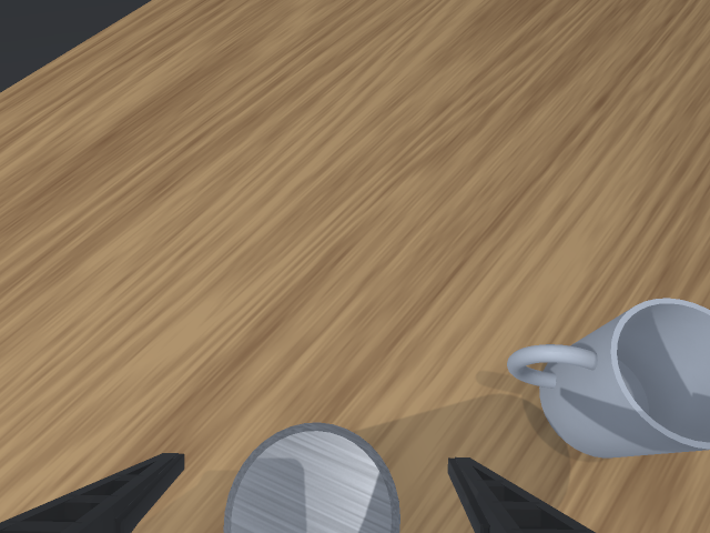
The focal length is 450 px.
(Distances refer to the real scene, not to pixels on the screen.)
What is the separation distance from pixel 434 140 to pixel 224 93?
0.207 metres

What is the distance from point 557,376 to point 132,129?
1.345 ft

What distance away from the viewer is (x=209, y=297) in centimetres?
34.4

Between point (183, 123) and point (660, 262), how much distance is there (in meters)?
0.428

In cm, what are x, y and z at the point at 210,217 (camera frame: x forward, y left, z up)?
(37.4, 12.1, 4.1)

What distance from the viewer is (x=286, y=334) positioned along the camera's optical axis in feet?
1.086

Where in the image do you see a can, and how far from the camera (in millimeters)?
(313, 485), 189 millimeters

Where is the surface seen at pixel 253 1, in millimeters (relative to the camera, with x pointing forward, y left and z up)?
(492, 112, 291)

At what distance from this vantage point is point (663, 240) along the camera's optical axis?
0.365m

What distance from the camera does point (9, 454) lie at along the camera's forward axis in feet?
0.970

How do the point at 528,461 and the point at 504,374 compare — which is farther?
the point at 504,374

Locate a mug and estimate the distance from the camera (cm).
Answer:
(649, 371), 30.0 cm

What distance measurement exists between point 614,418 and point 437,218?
196 mm

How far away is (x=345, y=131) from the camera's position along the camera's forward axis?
0.414m

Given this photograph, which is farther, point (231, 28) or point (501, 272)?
point (231, 28)

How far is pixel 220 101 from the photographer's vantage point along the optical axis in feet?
1.409

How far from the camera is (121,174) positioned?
0.393 meters

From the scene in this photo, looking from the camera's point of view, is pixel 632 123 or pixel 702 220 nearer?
pixel 702 220

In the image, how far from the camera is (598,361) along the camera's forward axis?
0.238 metres
